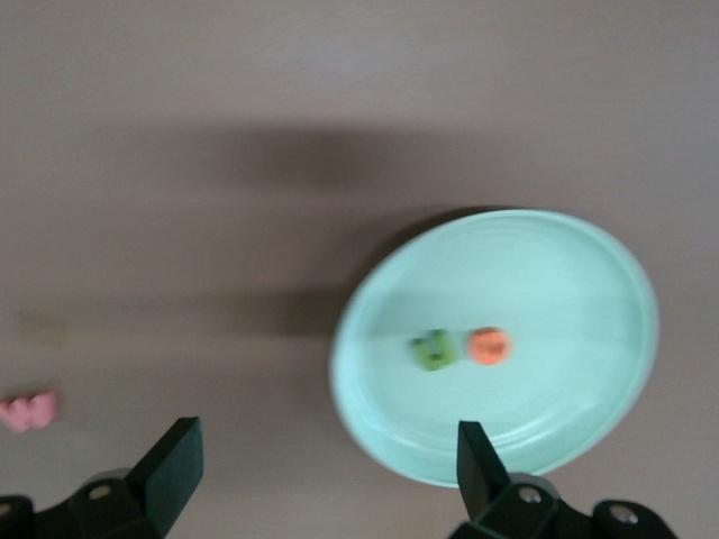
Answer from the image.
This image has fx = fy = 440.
extra camera distance the spot at <124, 304> compared to the spot at <238, 111> = 1.4 inches
the spot at <695, 418> range from camera = 12.8 inches
the green plate located at <584, 282> distance to camera = 10.7 inches
range to the spot at <680, 167> = 10.1 inches
the spot at <603, 213> camera depth = 10.4 inches
the spot at <156, 265> range from camera = 10.3 inches
the spot at <20, 246> z distance from camera = 10.0 inches
